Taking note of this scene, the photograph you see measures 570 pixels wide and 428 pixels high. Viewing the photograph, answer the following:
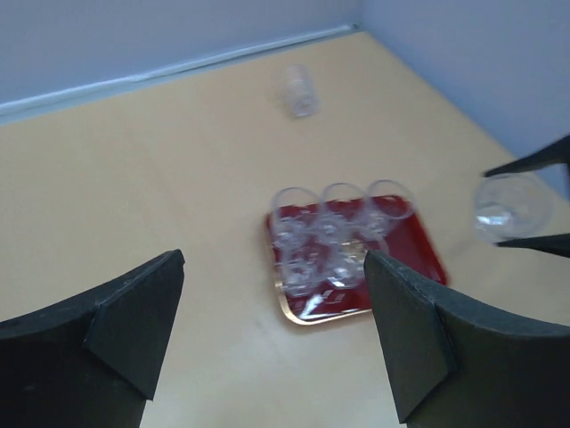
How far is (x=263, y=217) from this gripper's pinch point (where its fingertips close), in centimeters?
34.1

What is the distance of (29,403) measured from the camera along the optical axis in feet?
0.213

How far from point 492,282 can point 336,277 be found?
25.0 centimetres

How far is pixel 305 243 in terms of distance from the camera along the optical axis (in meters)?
0.466

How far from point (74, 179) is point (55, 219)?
0.063 meters

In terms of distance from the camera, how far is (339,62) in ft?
2.427

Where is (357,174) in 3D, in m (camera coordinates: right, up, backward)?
(0.115, 0.073, -0.573)

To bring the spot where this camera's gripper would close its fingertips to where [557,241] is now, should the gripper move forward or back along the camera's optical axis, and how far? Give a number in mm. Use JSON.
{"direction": "forward", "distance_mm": 147}

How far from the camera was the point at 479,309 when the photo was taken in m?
0.082

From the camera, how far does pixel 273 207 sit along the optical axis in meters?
0.497

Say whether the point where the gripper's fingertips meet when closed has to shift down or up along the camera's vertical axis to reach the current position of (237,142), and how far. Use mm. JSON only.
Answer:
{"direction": "up", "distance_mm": 138}

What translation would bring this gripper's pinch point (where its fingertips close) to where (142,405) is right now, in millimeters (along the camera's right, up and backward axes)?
(-41, -43, 39)

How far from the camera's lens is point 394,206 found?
1.760 ft

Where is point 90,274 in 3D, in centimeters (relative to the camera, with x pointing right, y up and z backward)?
(-22.7, -6.3, -39.9)

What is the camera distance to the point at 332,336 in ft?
1.371

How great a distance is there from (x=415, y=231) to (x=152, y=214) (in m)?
0.372

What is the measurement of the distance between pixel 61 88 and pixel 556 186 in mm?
890

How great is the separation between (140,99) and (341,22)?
555mm

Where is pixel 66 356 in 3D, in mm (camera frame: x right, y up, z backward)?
(-47, -29, -73)

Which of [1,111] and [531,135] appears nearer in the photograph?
[1,111]

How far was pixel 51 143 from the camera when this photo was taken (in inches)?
18.94

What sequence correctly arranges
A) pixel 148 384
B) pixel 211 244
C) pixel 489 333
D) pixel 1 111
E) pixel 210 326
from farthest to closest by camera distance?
pixel 1 111 > pixel 211 244 > pixel 210 326 > pixel 148 384 > pixel 489 333

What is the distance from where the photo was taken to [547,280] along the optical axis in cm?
53.7

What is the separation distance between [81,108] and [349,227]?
443 mm

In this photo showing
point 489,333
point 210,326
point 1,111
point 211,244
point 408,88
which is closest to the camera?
point 489,333

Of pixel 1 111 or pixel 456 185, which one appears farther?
pixel 456 185

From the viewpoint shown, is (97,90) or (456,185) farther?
(456,185)
